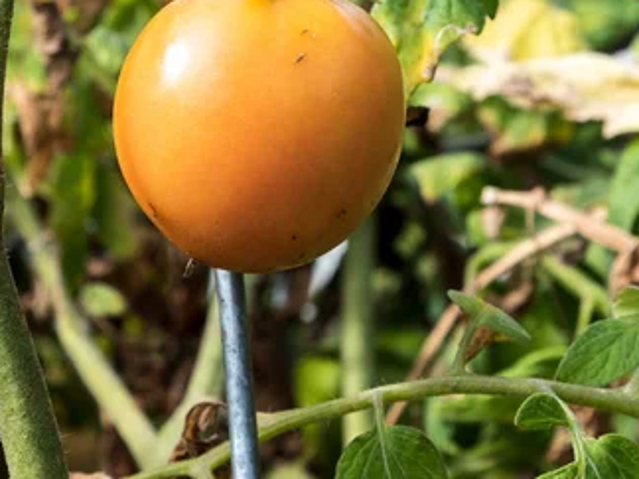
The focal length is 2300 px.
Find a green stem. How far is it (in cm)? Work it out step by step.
Location: (83, 343)
Opposite edges: (14, 204), (148, 464)
Apparent size = √((148 - 14)² + (464 - 204)²) = 292 px
Real size ≈ 10.3 cm
Depth = focal length × real size / apparent size = 2300 × 10.3 / 292 = 81.1 cm
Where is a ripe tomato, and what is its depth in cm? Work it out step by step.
Location: (259, 125)
Opposite edges: (125, 178), (399, 69)
Apparent size = √((399 - 125)² + (178 - 69)²) = 295 px
Real size ≈ 6.6 cm
Depth = focal length × real size / apparent size = 2300 × 6.6 / 295 = 51.5 cm
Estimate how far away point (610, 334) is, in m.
0.58
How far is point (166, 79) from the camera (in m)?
0.52
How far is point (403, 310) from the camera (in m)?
0.95
